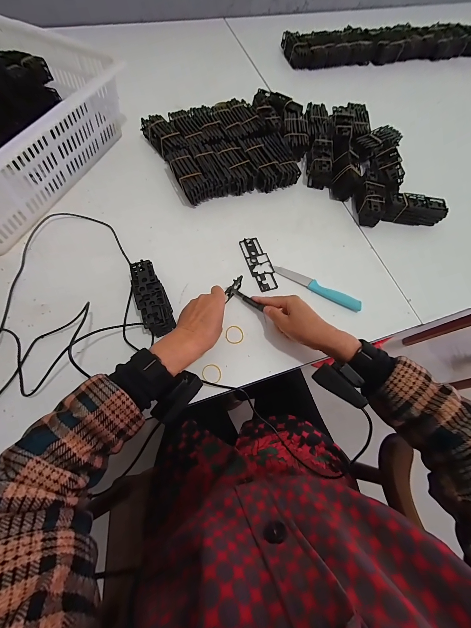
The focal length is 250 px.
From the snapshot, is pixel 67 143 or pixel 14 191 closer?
pixel 14 191

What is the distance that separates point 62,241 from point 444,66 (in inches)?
54.69

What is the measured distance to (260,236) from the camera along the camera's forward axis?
20.57 inches

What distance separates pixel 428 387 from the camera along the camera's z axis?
29.8 cm

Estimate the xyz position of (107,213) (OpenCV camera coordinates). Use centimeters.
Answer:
(-26.5, -20.7, 52.2)

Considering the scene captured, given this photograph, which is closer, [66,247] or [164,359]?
[164,359]

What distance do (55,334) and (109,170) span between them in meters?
0.396

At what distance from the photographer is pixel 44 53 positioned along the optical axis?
55.0 cm

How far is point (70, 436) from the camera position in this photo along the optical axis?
244 millimetres

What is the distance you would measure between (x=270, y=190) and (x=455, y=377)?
1.405m

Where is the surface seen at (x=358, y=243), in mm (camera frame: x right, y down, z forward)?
(260, -149, 533)

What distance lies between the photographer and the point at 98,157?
57.0cm

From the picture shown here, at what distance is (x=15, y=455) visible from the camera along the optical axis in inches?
8.89

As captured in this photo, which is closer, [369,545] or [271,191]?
[369,545]

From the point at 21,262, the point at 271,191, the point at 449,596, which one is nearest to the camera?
the point at 449,596

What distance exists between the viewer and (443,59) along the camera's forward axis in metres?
0.886

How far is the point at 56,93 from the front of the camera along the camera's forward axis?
0.604 metres

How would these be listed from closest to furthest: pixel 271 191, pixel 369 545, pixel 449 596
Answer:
pixel 449 596, pixel 369 545, pixel 271 191

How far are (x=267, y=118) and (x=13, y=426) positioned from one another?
783 millimetres

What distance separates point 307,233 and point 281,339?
0.247m

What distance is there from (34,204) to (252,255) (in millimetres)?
423

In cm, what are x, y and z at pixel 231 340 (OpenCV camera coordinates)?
(-0.6, 4.6, 42.9)

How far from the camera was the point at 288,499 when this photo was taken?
275 millimetres
